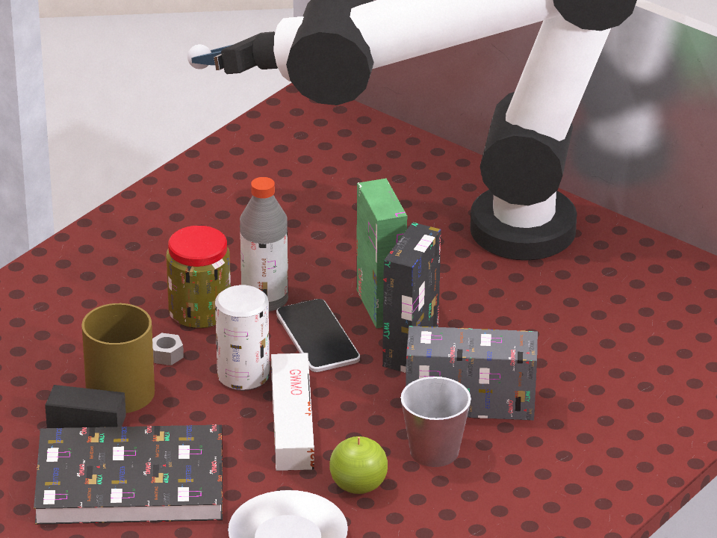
### From the camera, how far is the jar located at (196,274), in feet? A rough figure will do. Reply in plain English.
Looks like 12ft.

### How far is the phone located at (318,335) from where the picture was taken, in feet? A rough figure will do. Reply in plain English.
Looks like 12ft.

### How far apart, point to point, are the surface at (143,447) and the jar located at (196,274), in feet? A rough figure will do. Reply in plain English.
Approximately 1ft.

### Less than 5.1ft between the lens and the bottle located at (264,243)? True or false?
False.

### I need to know if the cup located at (435,419) is closer than 4.9ft to the camera. True or false?
False.

### What's the spatial distance between the surface at (231,107) and the phone located at (318,335), in feet? A rough figure will do. Reply in plain English.
I'd say 6ft.

### the depth at the surface at (147,494), in feet? A rough figure will do. Reply in plain English.
It's roughly 11ft from the lens.

